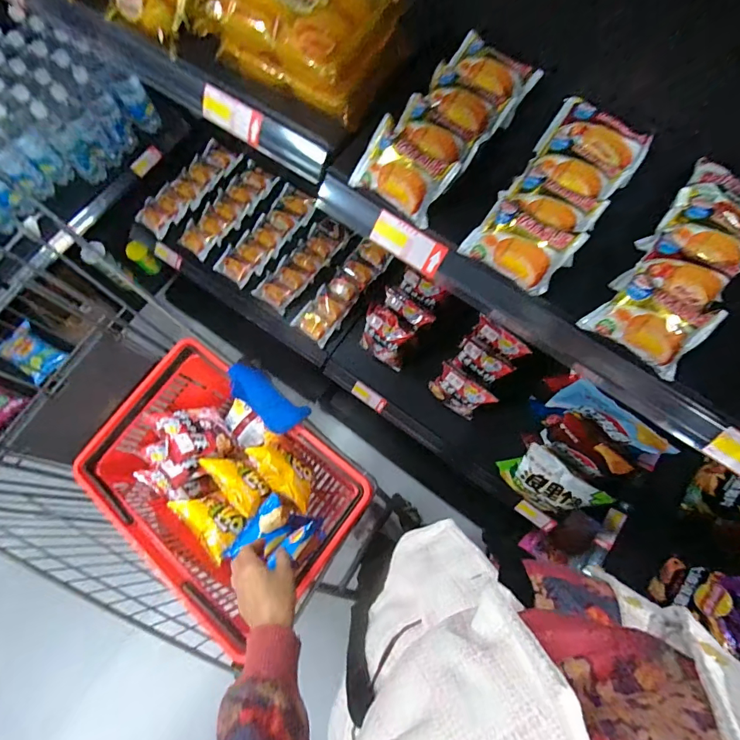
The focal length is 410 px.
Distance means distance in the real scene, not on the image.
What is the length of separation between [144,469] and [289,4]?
2.487 feet

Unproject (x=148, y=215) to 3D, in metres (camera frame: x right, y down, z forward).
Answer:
(-0.577, -0.404, 1.067)

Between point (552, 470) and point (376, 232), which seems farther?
point (552, 470)

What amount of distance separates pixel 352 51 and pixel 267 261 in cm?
67.0

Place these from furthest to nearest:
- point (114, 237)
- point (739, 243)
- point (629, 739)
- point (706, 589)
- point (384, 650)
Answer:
point (114, 237) > point (706, 589) > point (739, 243) > point (384, 650) > point (629, 739)

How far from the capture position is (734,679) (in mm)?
235

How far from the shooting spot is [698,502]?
0.891m

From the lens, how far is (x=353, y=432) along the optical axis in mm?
1309

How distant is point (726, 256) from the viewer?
42.3 cm

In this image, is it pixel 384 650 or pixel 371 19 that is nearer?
pixel 384 650

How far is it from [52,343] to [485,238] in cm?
143.4

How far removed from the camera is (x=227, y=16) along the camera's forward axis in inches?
17.87

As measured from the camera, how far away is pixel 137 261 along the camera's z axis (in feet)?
4.245

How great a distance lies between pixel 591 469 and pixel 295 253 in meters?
0.845

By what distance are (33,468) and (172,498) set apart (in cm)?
25.5

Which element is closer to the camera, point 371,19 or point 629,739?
point 629,739

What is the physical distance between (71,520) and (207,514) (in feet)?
0.875

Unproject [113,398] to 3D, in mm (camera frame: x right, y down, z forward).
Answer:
(-528, 58, 842)

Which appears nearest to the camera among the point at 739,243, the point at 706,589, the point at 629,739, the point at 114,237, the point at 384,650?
the point at 629,739

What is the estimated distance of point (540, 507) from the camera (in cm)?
91.7

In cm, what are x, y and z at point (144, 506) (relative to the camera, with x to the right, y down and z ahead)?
(-52.6, 31.9, 95.2)

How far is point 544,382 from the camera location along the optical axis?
0.986m

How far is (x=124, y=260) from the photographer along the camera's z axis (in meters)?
1.266
